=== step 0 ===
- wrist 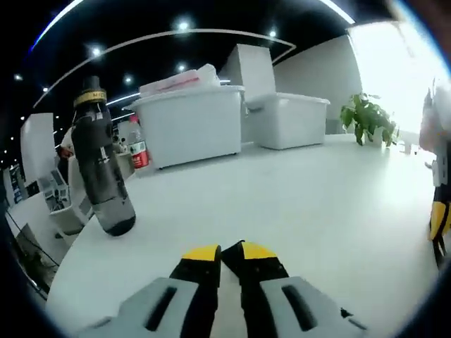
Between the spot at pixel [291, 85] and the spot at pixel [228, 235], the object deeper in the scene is the spot at pixel [291, 85].
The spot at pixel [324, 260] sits 0.10 m from the camera.
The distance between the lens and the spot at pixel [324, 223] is 0.15 m.
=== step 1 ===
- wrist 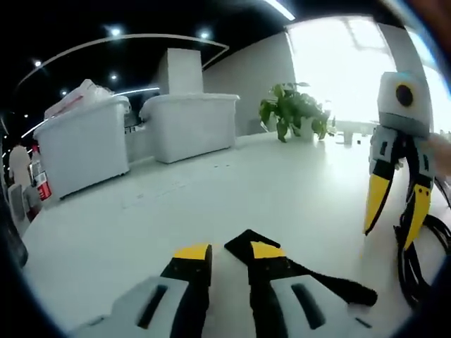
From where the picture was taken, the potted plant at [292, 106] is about 0.63 m away.
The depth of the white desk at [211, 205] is 0.21 m.
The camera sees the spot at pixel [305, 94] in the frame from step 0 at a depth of 2.67 m.
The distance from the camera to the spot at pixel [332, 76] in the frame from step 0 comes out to 1.83 m.
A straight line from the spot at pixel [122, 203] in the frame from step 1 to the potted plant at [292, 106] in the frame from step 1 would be 0.75 m long.
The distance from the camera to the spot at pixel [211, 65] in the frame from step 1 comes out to 3.31 m.
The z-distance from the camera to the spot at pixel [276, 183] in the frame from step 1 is 0.26 m.
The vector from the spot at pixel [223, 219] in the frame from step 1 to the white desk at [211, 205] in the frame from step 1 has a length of 0.04 m.
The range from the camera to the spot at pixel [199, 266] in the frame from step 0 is 0.07 m.
